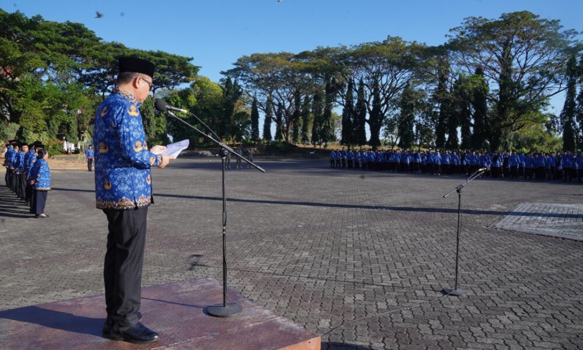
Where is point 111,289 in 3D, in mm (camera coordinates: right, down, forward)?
(-1397, 882, 3115)

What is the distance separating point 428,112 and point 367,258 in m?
38.2

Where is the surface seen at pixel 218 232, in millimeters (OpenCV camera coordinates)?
(-1533, 1213, 8500)

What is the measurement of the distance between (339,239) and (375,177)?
56.4 feet

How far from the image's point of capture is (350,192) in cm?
1622

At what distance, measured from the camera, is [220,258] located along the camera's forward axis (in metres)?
6.54

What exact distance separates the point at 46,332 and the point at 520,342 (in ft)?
13.3

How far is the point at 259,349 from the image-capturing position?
2.93 m

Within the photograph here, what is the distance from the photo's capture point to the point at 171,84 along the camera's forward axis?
57938mm

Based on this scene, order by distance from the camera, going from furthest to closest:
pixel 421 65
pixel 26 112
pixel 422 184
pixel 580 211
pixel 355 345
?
pixel 421 65 → pixel 26 112 → pixel 422 184 → pixel 580 211 → pixel 355 345

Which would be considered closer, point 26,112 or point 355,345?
point 355,345

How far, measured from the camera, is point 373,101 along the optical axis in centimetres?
5062

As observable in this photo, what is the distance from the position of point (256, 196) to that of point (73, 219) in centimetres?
626

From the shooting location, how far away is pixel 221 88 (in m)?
62.5

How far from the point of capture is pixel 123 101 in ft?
10.0

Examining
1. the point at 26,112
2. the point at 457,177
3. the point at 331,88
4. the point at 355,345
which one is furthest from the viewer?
the point at 331,88

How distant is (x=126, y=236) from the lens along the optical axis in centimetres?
303

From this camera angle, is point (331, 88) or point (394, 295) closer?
point (394, 295)

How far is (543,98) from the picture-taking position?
107 ft

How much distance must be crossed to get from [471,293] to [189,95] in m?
57.8

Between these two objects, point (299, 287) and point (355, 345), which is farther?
point (299, 287)

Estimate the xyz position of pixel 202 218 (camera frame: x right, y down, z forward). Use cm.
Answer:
(-228, 110, 1023)

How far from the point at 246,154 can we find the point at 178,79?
27616 millimetres
